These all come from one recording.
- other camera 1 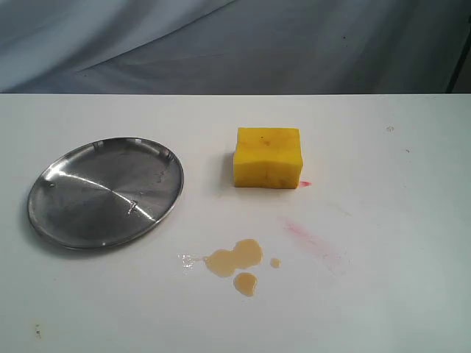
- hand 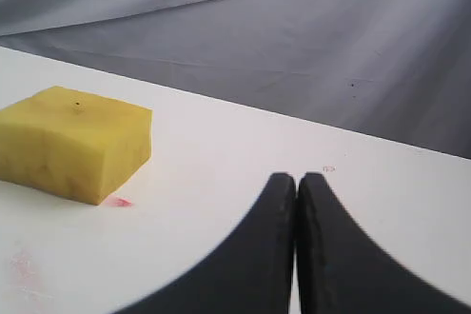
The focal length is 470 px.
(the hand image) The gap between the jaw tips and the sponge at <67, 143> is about 32 centimetres.
